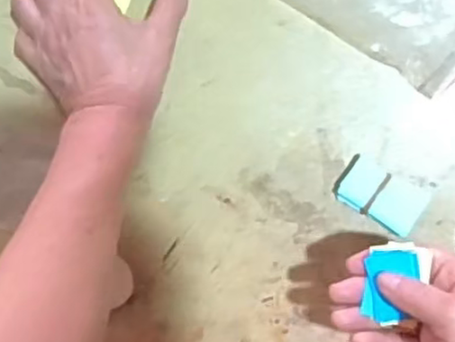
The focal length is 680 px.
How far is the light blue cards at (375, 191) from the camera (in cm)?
50.2
